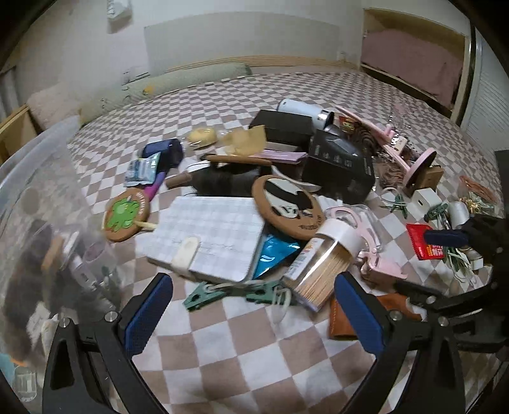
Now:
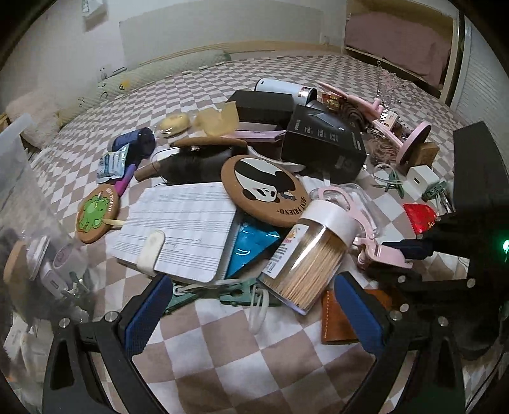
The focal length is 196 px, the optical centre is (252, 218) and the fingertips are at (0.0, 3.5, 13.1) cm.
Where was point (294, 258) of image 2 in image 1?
[311, 265]
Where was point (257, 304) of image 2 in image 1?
[277, 302]
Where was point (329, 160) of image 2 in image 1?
[342, 183]
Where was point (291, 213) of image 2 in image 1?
[309, 228]
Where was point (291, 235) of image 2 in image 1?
[309, 246]
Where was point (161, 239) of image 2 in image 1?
[196, 244]
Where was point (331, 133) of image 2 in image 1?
[345, 159]
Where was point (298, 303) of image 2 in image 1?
[312, 302]
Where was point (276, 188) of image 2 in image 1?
[298, 206]
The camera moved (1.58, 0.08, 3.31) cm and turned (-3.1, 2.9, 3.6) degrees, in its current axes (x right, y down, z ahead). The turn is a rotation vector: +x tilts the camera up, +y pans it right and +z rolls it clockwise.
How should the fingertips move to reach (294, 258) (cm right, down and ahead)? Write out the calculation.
Same point in image 1: (311, 265)
Lens distortion: small
Without the rotation = (311, 265) rotated by (3.1, -2.9, -3.6) degrees = (302, 250)
Disparity in x = 302 − 294 = 8 px, too small to triangulate
Estimated depth ≈ 13.6 cm
Right of the camera ≈ 3.0 cm
Down from the camera ≈ 2.9 cm
From the fingertips = (right, down, depth) − fingertips = (3.0, 2.9, 13.6) − (0.0, 3.5, 13.1) = (3.0, -0.6, 0.5) cm
Is that point where the fingertips would close? maybe
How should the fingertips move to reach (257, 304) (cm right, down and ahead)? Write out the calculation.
Same point in image 1: (277, 302)
Lens distortion: too large to triangulate
Estimated depth ≈ 15.0 cm
Right of the camera ≈ 0.4 cm
Down from the camera ≈ 7.1 cm
From the fingertips = (right, down, depth) − fingertips = (0.4, 7.1, 15.0) − (0.0, 3.5, 13.1) = (0.4, 3.6, 1.9) cm
Is that point where the fingertips would close? no
